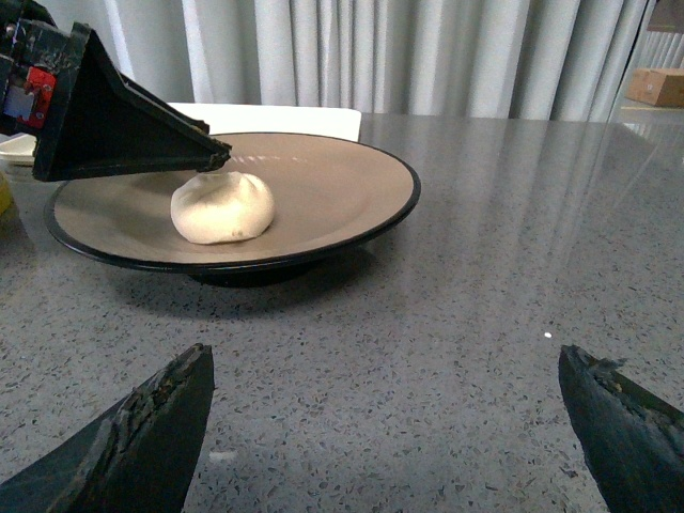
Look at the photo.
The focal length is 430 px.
grey table in view = YES.
camera depth of the spot at pixel (337, 355) (meters) = 0.206
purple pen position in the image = Not visible.
the spot at pixel (585, 224) observed depth (meters) = 0.341
